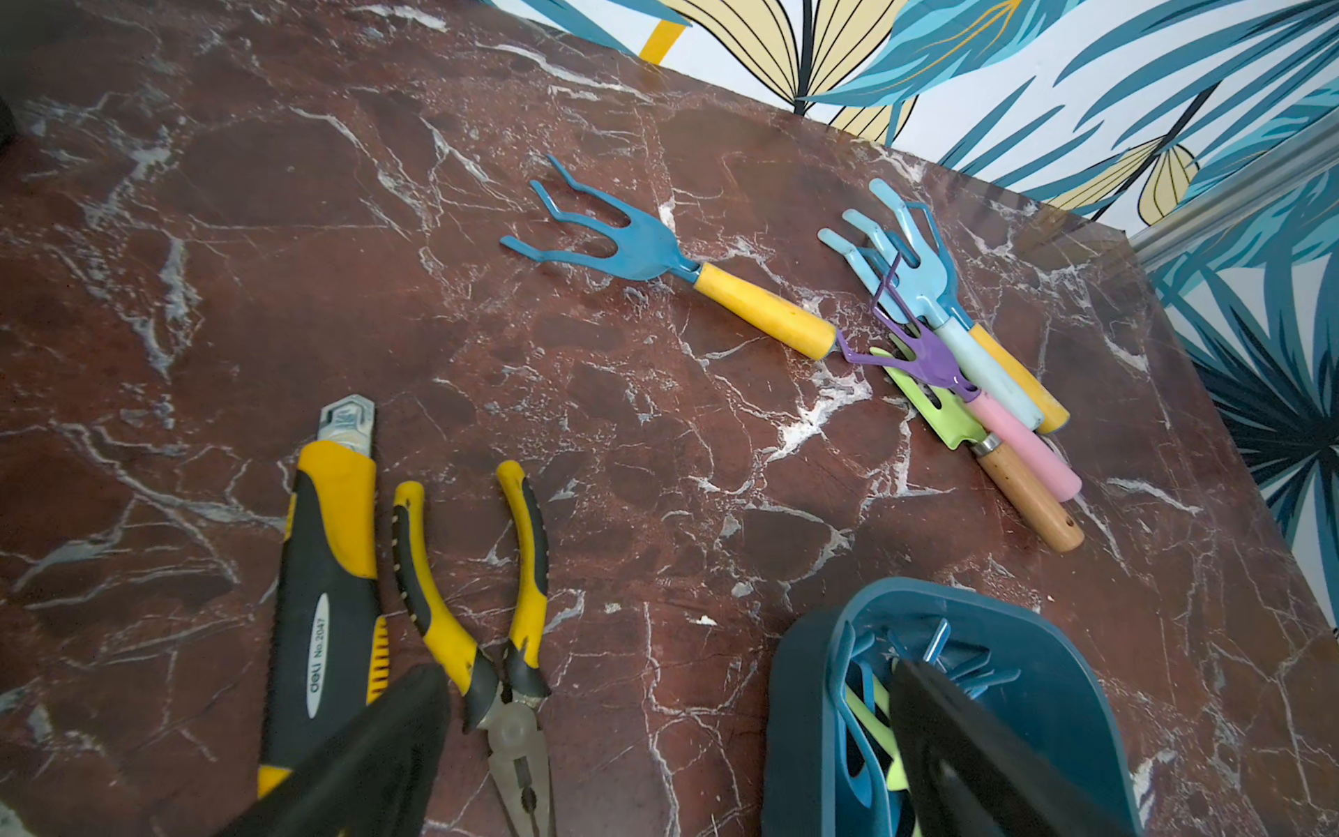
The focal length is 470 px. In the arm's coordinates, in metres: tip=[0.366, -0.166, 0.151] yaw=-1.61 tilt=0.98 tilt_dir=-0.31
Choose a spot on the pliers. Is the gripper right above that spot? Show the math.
Pliers: pixel (499, 695)
Going straight down, the gripper lands at: (554, 671)
Gap right in the image ≈ -0.024 m
Gap up in the image ≈ -0.008 m
Image right, in the arm's axes = (cos(yaw), sin(yaw)) = (cos(-1.61), sin(-1.61)) = (-0.039, -0.999)
Image up, in the arm's axes = (-sin(yaw), cos(yaw)) = (0.999, -0.039)
Move = gap right · image right + gap up · image up = -0.024 · (-0.039, -0.999) + (-0.008) · (0.999, -0.039) = (-0.007, 0.024) m
Target = tip + move = (0.366, -0.166) + (-0.007, 0.024) = (0.359, -0.142) m
Distance to move = √((-0.007)² + 0.024²) = 0.025 m
Lined up (within 0.02 m)? 0.025 ≥ 0.02, so no
